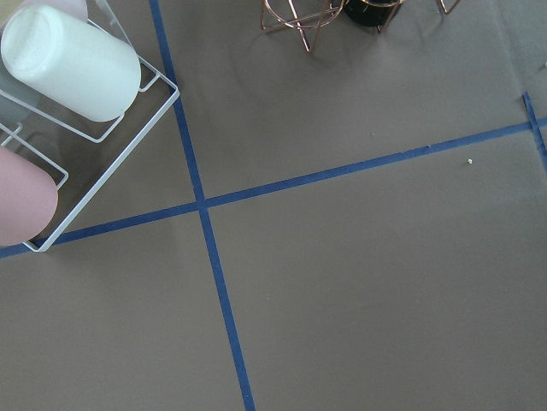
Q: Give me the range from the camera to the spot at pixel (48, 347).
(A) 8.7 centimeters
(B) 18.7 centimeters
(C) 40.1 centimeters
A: C
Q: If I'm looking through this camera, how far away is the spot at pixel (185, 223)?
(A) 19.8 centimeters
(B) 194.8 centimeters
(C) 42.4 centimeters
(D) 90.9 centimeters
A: C
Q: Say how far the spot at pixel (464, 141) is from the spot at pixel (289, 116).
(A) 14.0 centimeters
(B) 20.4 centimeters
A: B
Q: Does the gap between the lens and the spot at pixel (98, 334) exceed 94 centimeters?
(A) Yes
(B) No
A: B
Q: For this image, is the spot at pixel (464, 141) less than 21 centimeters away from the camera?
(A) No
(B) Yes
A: A
